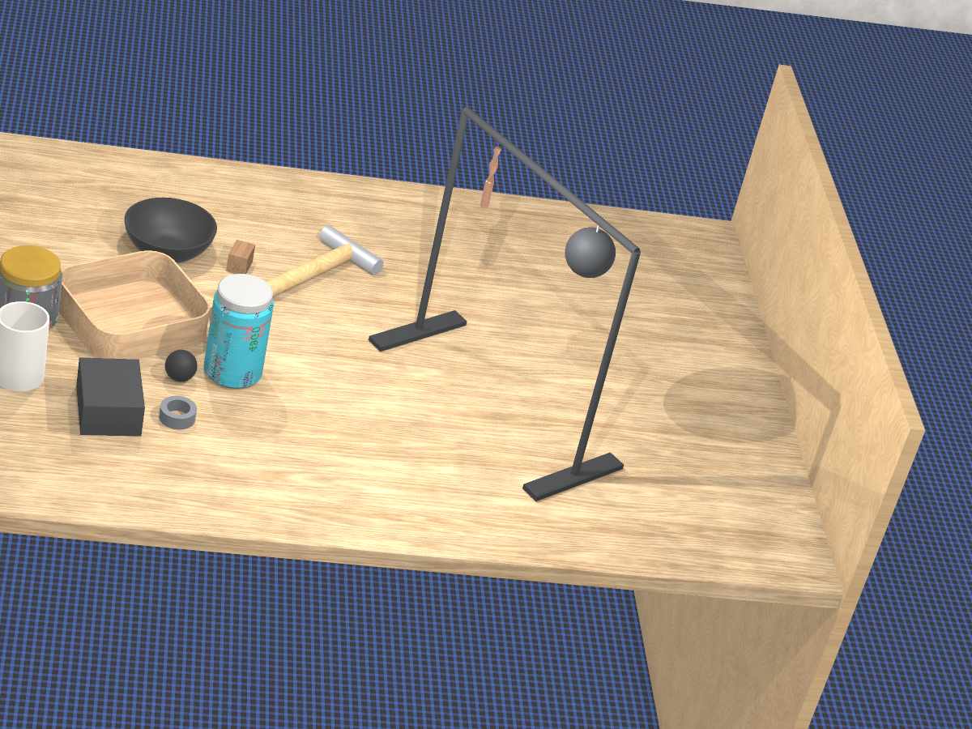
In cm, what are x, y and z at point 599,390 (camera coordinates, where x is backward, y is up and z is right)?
(-299.3, -3.5, 15.2)

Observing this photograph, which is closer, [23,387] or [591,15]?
[23,387]

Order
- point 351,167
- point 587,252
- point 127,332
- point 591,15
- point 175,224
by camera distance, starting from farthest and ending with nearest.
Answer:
point 591,15, point 351,167, point 175,224, point 127,332, point 587,252

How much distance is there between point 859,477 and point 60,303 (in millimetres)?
1140

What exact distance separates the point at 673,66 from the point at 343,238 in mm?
2542

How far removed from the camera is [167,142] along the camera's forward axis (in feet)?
16.50

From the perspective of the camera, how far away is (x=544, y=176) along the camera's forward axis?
116.76 inches

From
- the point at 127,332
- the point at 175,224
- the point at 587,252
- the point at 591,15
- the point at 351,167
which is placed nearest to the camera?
the point at 587,252

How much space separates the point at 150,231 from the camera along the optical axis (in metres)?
3.36

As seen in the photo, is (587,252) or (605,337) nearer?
(587,252)

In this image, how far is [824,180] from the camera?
10.797 ft

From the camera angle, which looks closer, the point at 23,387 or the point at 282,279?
the point at 23,387

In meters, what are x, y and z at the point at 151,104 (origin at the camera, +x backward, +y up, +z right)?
(-5.145, 0.599, -0.769)

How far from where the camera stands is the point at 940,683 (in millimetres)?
4070

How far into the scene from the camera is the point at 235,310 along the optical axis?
3029 millimetres

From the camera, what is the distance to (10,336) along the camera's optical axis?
2.96 metres

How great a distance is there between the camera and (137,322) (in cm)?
318.2

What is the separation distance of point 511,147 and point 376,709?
3.812ft

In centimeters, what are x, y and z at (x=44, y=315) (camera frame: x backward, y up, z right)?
(-300.3, 6.6, -59.2)

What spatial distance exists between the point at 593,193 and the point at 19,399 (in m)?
2.41

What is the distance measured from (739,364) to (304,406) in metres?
0.70

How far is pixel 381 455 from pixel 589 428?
286 millimetres

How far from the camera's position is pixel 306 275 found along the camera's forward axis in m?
3.33
